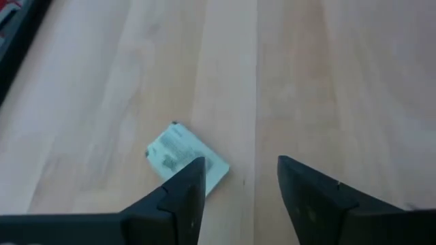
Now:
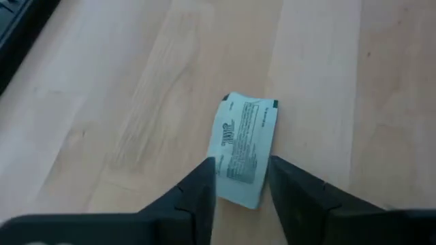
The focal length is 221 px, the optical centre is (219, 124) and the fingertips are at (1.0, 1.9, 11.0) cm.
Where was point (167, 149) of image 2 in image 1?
[124, 165]
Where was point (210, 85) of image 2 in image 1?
[152, 110]
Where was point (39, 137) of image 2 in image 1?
[19, 174]
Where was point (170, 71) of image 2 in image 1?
[120, 103]
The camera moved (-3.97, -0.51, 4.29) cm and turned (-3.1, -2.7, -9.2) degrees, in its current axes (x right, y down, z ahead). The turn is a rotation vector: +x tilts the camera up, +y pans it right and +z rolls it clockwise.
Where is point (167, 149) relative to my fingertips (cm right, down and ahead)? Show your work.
Same point in image 1: (124, 165)
Lens distortion: small
With the camera's turn undone = (124, 165) rotated by (3.1, 2.7, 9.2) degrees = (132, 138)
Shift in x = 132 - 167 = -35 px
Pixels from centre = 132 - 219 = -87 px
Depth = (focal length * move right - pixels from centre * move ahead) / shift = (221 * (-3.97) - (-87) * 4.29) / (-35) = (-877.37 - (-373.23)) / (-35) = -504.14 / (-35) = 14.4 cm
Right of the camera = (x - centre x) * depth / focal length = (167 - 219) * 14.4 / 221 = -3.4 cm
Down from the camera = (y - centre y) * depth / focal length = (149 - 124) * 14.4 / 221 = 1.6 cm
Offset = (right, down, depth) - fingertips = (-3.4, 1.6, 14.4) - (1.0, 1.9, 11.0) = (-4.4, -0.3, 3.4) cm
Between the fingers? no
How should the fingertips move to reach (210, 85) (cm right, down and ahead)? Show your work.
Same point in image 1: (152, 110)
Lens distortion: small
With the camera's turn undone = (152, 110) rotated by (3.1, 2.7, 9.2) degrees = (167, 89)
Shift in x = 167 - 210 = -43 px
Pixels from centre = 167 - 219 = -52 px
Depth = (focal length * move right - pixels from centre * move ahead) / shift = (221 * (-3.97) - (-52) * 4.29) / (-43) = (-877.37 - (-223.08)) / (-43) = -654.29 / (-43) = 15.2 cm
Right of the camera = (x - centre x) * depth / focal length = (210 - 219) * 15.2 / 221 = -0.6 cm
Down from the camera = (y - centre y) * depth / focal length = (85 - 124) * 15.2 / 221 = -2.7 cm
Offset = (right, down, depth) - fingertips = (-0.6, -2.7, 15.2) - (1.0, 1.9, 11.0) = (-1.6, -4.6, 4.2) cm
Between the fingers? no
